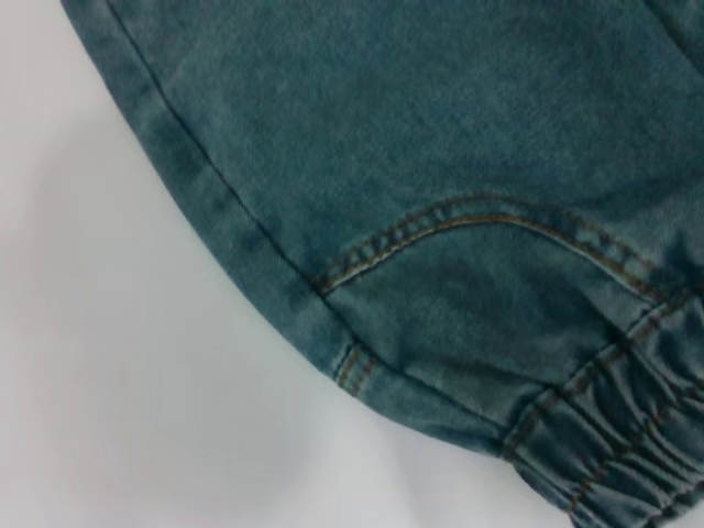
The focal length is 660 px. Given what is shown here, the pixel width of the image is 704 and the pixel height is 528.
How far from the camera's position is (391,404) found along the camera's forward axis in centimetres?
32.8

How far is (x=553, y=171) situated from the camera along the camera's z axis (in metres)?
0.314

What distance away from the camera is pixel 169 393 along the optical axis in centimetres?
35.8

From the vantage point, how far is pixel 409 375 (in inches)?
12.82

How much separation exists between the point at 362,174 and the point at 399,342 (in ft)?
0.284

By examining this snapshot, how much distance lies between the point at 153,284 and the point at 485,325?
177mm

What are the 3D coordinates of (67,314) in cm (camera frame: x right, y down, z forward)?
(-15.9, 2.7, 36.7)

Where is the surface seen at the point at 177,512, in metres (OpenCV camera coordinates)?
(-0.096, 0.130, 0.353)

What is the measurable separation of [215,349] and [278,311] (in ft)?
0.138

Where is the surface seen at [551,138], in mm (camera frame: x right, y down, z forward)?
(89, -59, 312)

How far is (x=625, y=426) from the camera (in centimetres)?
30.4

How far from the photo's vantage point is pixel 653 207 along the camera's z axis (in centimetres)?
30.5

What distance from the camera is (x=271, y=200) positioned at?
0.348 metres

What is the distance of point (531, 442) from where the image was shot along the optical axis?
12.28 inches

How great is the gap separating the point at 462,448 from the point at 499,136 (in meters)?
0.152

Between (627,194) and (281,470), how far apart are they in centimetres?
21.7

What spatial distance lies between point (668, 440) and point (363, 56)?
22.7 centimetres

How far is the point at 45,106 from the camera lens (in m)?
0.364
